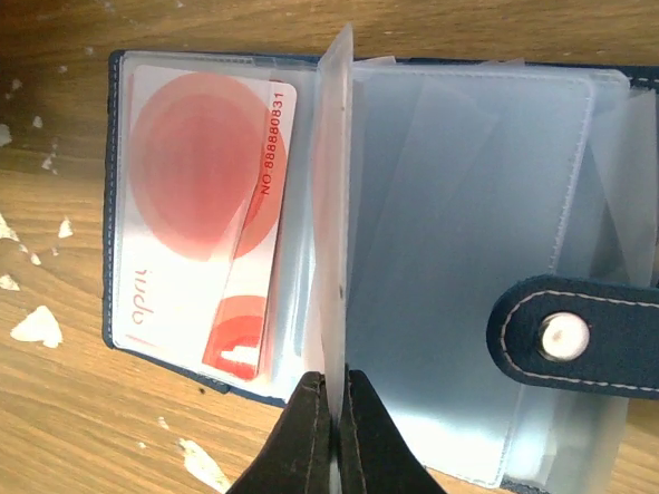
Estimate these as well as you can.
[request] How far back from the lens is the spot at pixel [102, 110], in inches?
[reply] 6.0
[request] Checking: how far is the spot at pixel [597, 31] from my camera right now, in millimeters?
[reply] 91
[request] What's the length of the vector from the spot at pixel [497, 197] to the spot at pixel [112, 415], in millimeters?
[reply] 168
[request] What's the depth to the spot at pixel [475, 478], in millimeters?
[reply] 106
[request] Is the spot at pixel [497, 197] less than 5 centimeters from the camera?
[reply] No.
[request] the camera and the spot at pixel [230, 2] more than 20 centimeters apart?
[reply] No.
